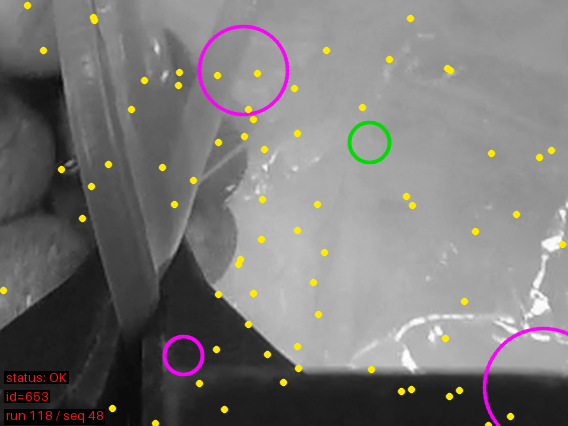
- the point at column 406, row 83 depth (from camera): 309 mm
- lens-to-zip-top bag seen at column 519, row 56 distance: 293 mm
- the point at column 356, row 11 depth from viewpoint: 313 mm
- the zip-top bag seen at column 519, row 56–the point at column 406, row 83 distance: 41 mm
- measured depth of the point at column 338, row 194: 329 mm
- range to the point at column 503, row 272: 309 mm
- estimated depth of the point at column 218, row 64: 329 mm
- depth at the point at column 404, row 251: 322 mm
